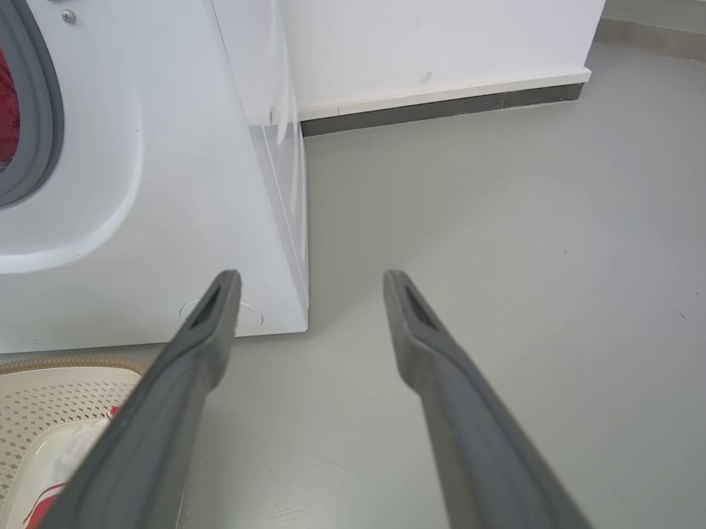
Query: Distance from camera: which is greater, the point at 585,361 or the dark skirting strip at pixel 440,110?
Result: The dark skirting strip at pixel 440,110
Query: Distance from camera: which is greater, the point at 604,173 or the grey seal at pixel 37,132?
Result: The point at 604,173
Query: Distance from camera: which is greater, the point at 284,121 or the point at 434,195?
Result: The point at 434,195
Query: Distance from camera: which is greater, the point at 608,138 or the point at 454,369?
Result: The point at 608,138
